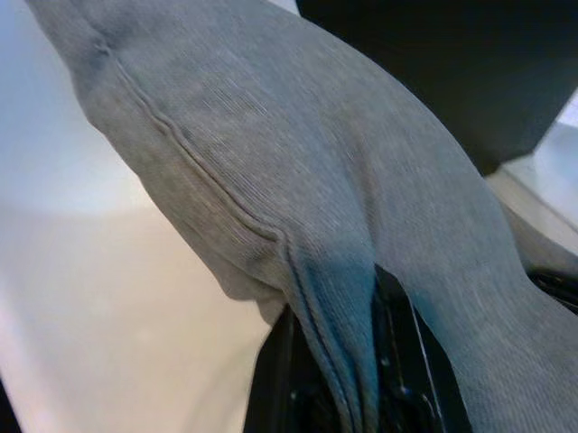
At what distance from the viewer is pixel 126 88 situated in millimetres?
114

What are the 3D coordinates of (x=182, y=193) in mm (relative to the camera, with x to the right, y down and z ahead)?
(-30, -5, 99)

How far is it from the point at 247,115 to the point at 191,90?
20mm

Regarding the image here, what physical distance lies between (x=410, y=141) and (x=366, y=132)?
0.057 feet

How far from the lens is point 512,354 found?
0.103 meters

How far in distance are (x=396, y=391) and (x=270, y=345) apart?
0.079ft

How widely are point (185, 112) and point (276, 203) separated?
0.132 ft

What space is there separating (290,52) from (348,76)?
24mm

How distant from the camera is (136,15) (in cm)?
12.8

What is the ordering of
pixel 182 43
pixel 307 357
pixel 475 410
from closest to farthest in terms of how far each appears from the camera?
pixel 307 357 < pixel 475 410 < pixel 182 43

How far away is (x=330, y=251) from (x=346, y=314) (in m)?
0.014

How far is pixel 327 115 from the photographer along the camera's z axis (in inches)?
4.85

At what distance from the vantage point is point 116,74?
118 mm

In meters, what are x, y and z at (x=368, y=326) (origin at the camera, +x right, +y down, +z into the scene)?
(0.015, 0.023, 0.074)

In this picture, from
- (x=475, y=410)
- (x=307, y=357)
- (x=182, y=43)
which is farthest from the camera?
(x=182, y=43)

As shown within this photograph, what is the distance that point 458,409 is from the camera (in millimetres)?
63

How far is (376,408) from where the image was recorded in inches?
2.55

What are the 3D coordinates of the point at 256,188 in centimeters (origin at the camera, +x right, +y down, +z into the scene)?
(-0.9, -0.6, 9.2)

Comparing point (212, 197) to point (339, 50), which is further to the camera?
point (339, 50)

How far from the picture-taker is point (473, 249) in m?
0.120

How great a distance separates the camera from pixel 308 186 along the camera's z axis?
0.092 m

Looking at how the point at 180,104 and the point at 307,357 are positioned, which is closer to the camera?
the point at 307,357

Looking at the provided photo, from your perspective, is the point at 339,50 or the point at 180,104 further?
the point at 339,50
